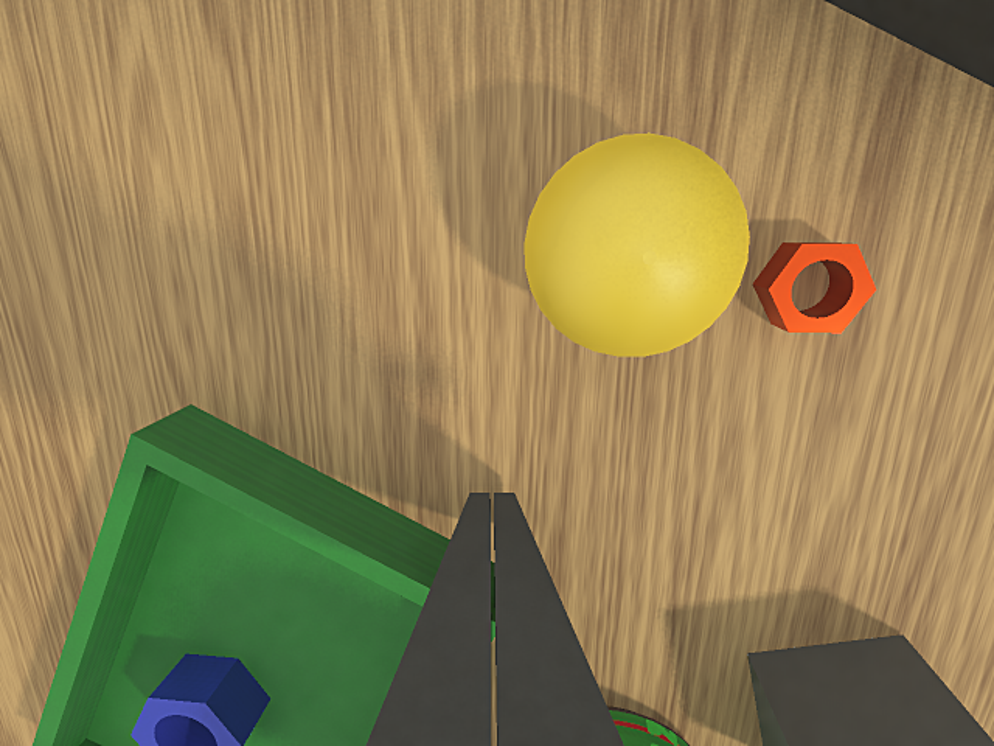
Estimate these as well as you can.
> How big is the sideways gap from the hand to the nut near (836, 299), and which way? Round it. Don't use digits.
eight centimetres to the right
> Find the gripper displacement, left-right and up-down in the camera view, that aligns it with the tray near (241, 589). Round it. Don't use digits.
eight centimetres to the left, three centimetres down
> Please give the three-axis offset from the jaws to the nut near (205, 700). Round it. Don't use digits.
nine centimetres to the left, six centimetres down, one centimetre back
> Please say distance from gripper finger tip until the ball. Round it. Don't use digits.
nine centimetres
